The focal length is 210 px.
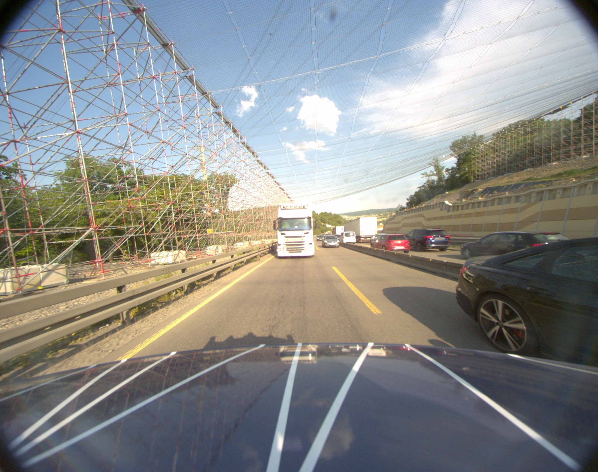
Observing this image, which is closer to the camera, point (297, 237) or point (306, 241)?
point (297, 237)

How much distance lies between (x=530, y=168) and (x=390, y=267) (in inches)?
4129

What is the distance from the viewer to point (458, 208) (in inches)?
3066

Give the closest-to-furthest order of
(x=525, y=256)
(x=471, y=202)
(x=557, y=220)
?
(x=525, y=256) → (x=557, y=220) → (x=471, y=202)

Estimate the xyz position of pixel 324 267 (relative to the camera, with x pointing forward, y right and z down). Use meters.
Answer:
(10.42, 1.20, 1.47)

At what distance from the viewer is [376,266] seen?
1027 cm

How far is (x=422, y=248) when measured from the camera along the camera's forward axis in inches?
610

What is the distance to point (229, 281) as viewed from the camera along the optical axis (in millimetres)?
8006

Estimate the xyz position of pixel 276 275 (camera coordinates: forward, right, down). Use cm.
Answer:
(881, -101, 156)

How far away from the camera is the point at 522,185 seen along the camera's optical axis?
6373 centimetres

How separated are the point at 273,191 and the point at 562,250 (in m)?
49.3

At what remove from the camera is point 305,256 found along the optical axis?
53.4 ft

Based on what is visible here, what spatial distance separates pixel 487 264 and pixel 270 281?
608 centimetres

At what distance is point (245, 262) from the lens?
1061cm

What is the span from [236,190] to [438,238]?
26762 millimetres

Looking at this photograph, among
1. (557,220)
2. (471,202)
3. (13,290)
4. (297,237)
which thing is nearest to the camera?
(13,290)

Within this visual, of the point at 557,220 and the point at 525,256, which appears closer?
the point at 525,256

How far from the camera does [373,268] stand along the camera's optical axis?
31.2ft

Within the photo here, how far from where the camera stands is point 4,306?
6.23m

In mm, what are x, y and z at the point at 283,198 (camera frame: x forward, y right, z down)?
(62056, -5051, -11698)

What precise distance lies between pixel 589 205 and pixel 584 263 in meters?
66.1

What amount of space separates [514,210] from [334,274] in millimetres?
72409
